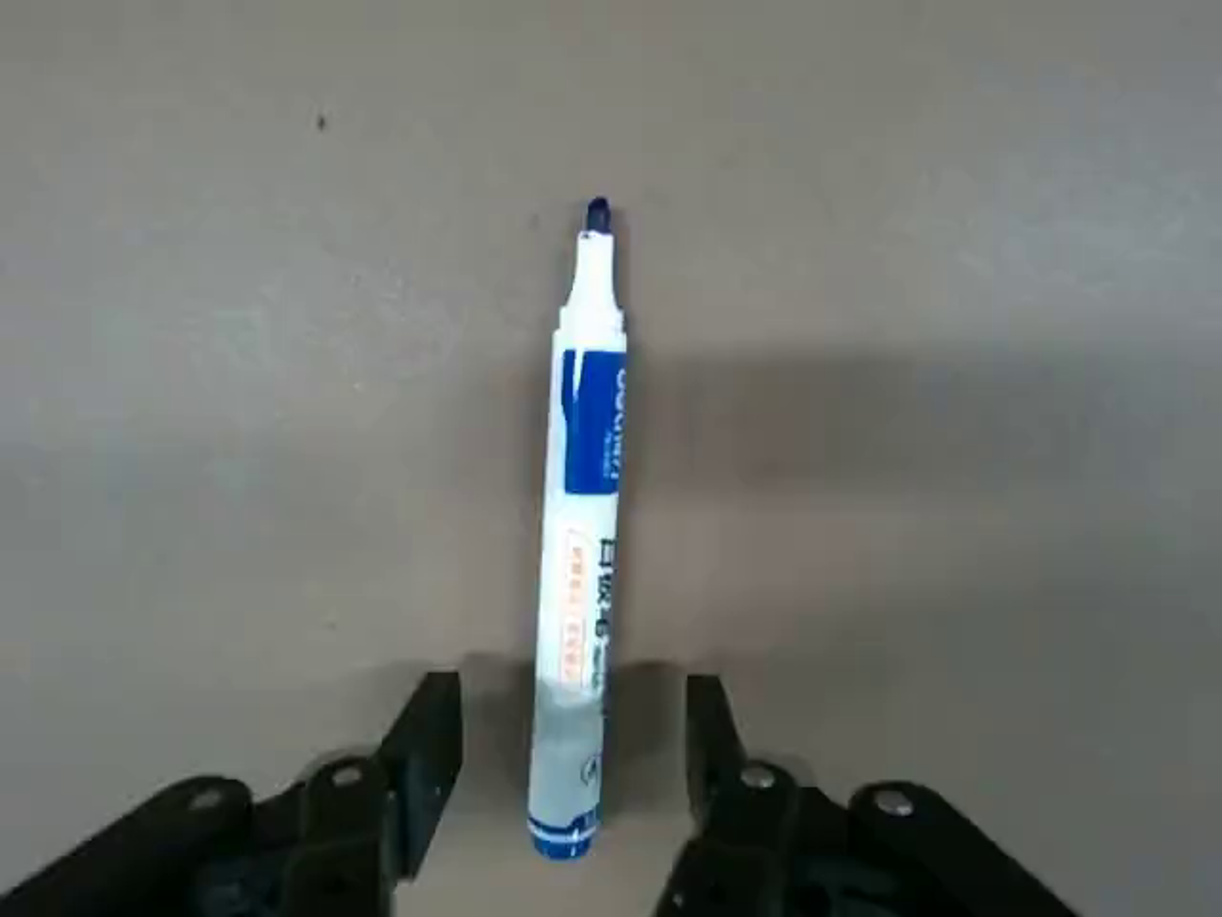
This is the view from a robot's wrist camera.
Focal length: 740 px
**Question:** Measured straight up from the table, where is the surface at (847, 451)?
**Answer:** It's 0.0 centimeters up.

